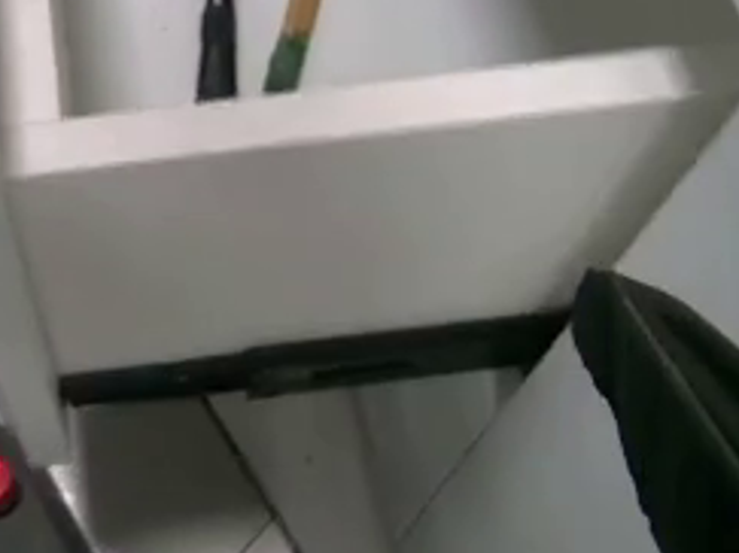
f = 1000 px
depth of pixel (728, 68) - 29cm
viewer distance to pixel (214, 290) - 32cm
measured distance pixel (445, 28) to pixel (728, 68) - 22cm
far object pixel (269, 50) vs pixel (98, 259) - pixel (269, 50)
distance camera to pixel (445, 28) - 49cm
